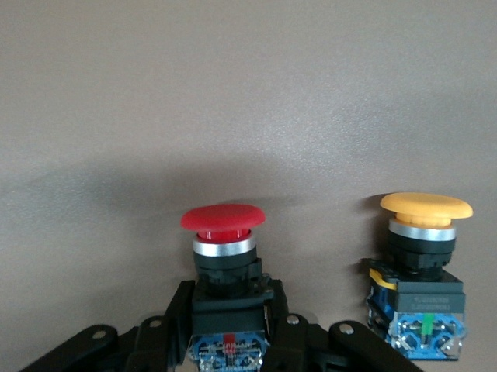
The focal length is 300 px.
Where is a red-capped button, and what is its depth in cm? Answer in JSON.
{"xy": [221, 224], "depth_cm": 13.0}
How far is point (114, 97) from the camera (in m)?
0.15
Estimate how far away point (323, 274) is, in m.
0.17
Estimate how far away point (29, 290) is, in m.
0.16
